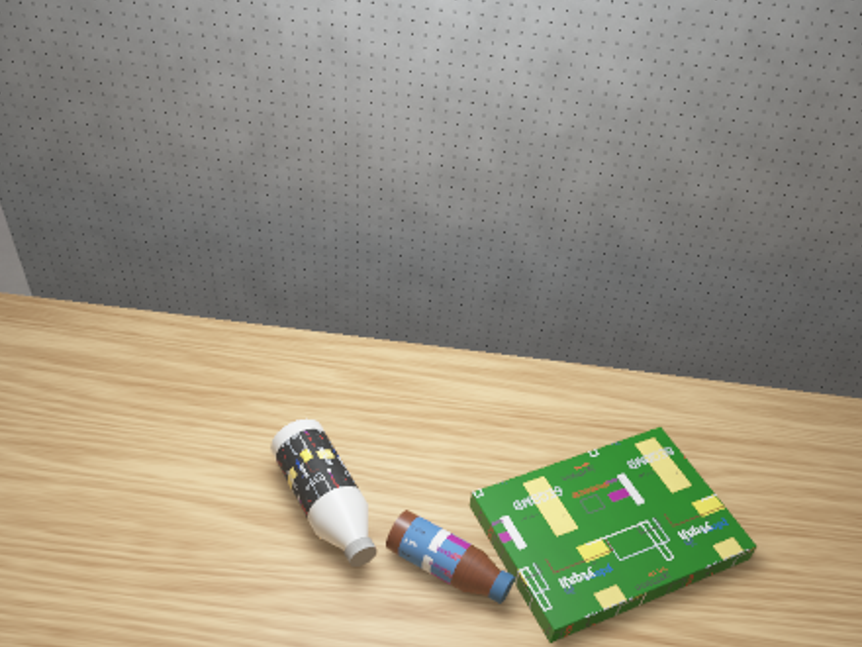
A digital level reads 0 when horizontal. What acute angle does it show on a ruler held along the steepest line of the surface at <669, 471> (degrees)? 0°
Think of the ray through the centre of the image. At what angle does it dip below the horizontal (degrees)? 43°
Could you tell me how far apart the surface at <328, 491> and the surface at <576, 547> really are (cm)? 26 cm
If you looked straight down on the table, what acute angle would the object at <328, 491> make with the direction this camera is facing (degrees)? 32°
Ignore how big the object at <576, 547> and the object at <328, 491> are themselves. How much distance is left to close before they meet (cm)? 11 cm
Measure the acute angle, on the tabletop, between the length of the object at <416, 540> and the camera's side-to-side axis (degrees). 31°
